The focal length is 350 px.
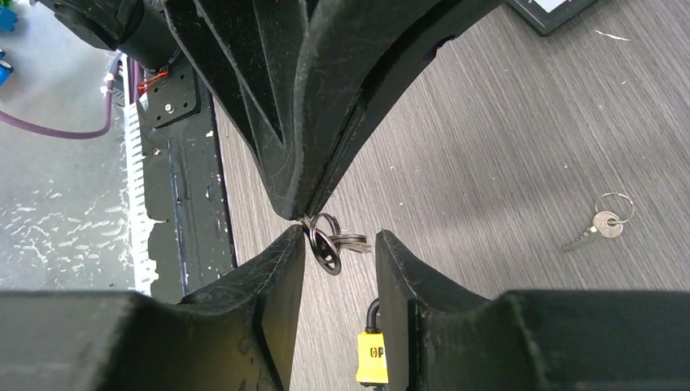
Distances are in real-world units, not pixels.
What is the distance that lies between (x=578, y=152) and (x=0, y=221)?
2.287 ft

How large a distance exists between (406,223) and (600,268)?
0.144m

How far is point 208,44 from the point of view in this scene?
10.3 centimetres

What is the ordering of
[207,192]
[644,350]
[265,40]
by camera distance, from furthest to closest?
[207,192], [265,40], [644,350]

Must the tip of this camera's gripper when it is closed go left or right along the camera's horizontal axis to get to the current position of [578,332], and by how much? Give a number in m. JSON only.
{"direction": "right", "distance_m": 0.024}

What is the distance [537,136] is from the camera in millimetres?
283

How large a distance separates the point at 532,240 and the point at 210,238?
0.987ft

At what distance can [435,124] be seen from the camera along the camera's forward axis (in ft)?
1.026

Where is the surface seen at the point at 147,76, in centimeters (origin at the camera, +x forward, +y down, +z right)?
(43.7, -15.1, -25.0)

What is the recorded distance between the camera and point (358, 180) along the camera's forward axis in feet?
1.069

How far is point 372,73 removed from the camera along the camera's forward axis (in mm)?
82

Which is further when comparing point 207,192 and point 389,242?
point 207,192

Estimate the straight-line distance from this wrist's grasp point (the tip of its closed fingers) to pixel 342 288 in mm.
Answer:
172

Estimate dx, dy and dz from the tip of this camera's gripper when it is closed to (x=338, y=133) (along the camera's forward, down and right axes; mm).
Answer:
(-56, -34, 1)

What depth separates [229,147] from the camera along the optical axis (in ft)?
1.259

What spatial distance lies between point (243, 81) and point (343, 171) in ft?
0.133

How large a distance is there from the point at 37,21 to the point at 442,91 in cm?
66.4

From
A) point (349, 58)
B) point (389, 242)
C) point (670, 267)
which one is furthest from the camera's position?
point (670, 267)

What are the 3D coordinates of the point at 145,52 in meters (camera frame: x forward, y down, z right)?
(0.398, -0.164, -0.230)

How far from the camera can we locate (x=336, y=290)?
0.311 m

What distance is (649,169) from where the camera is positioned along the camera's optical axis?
9.94 inches

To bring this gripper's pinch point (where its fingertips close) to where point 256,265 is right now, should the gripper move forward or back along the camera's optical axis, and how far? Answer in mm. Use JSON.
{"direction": "back", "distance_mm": 49}

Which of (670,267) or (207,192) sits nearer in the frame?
(670,267)

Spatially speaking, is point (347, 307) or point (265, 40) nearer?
point (265, 40)

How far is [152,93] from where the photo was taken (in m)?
0.430

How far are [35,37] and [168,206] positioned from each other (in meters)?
0.429

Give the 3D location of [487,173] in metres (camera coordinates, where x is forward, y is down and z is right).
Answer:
(0.290, -0.019, 0.116)
